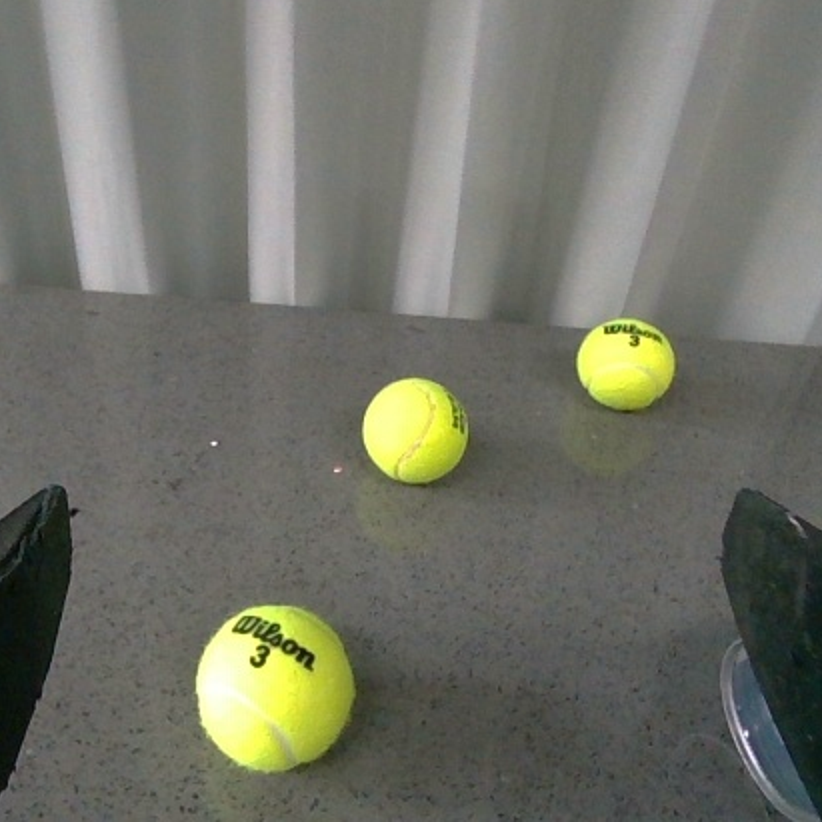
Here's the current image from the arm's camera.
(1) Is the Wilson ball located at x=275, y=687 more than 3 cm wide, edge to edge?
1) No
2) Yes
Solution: 2
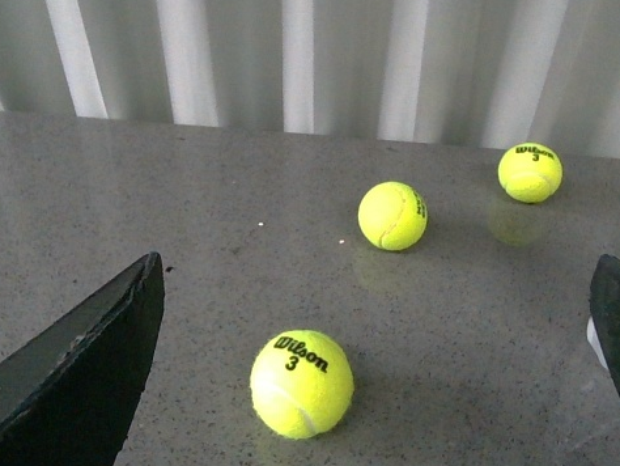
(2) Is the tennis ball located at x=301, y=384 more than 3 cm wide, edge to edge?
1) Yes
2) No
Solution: 1
